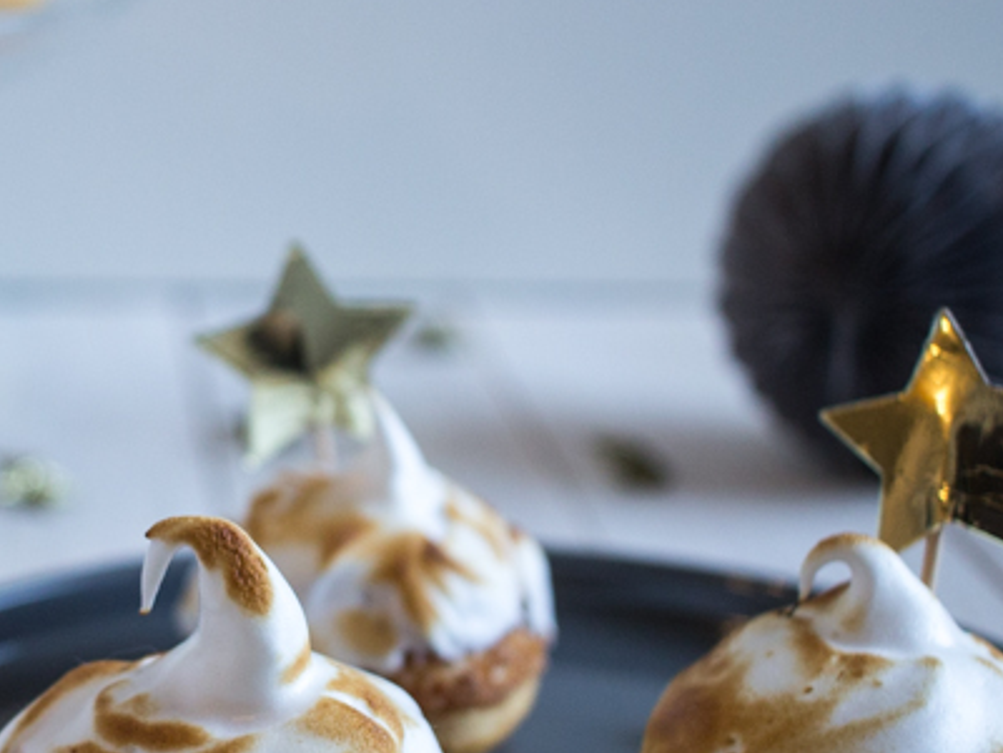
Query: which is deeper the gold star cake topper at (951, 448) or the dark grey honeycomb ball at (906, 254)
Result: The dark grey honeycomb ball
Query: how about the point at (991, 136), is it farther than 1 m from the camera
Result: No
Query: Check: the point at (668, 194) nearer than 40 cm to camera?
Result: No
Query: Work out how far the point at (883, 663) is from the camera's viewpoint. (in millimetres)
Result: 360 mm
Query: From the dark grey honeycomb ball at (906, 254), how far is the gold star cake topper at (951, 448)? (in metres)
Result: 0.188 m
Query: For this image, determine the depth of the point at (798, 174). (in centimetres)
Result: 58.1 cm
